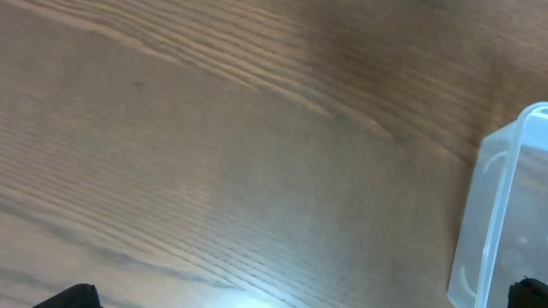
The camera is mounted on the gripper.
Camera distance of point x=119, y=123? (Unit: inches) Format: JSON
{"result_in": 15.9}
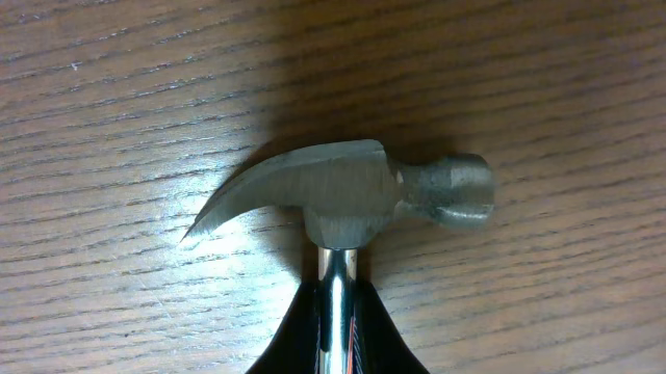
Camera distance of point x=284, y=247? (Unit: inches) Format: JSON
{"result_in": 3.6}
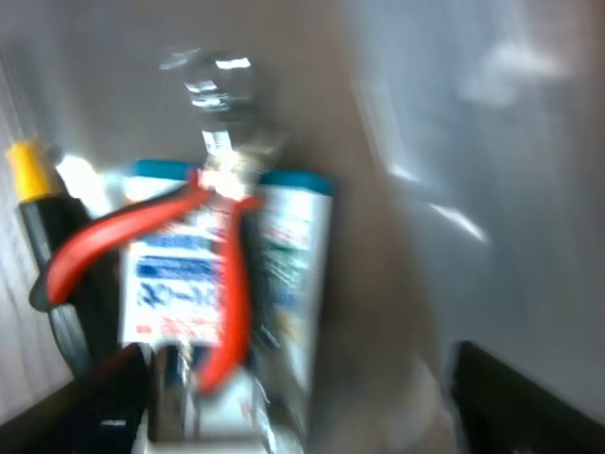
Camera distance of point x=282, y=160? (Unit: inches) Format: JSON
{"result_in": 7.3}
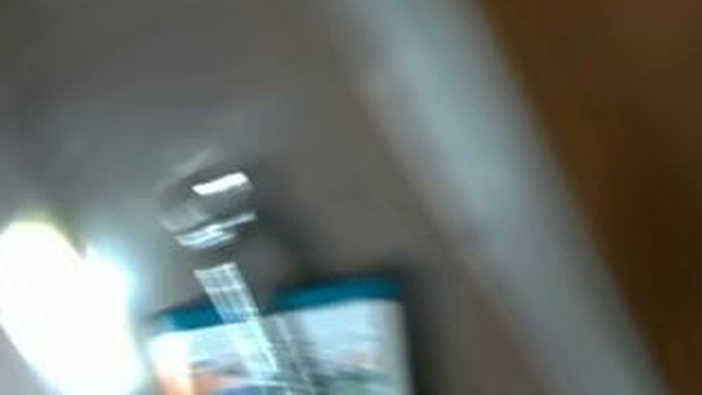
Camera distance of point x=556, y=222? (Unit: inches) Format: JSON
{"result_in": 10.2}
